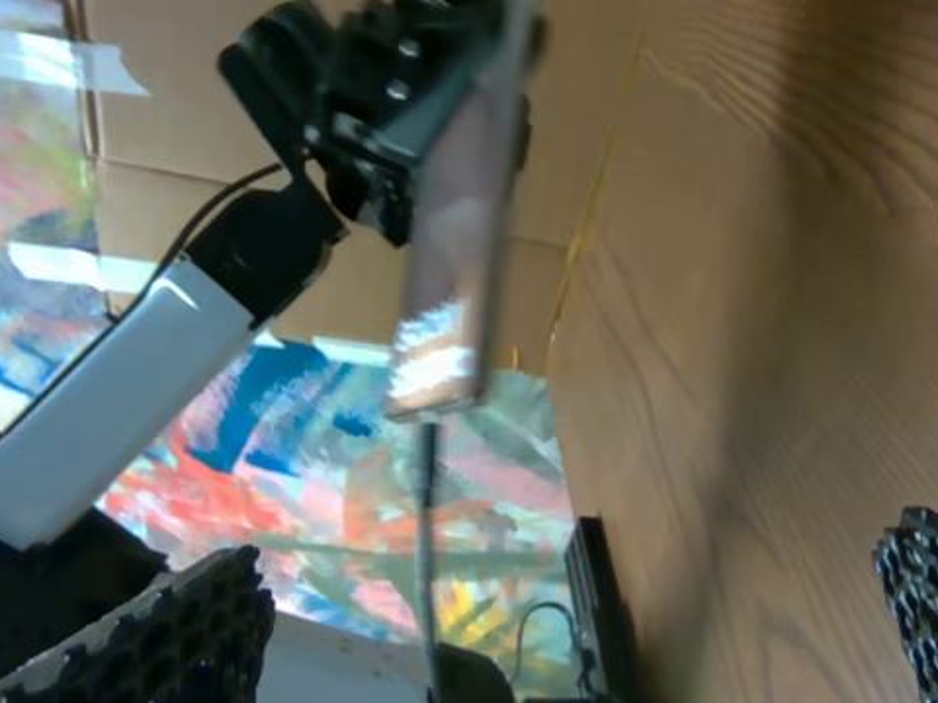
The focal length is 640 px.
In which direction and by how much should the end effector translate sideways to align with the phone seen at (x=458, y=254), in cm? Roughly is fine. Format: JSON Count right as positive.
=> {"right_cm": -3}
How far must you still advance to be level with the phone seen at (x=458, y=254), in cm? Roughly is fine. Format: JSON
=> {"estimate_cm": 14}
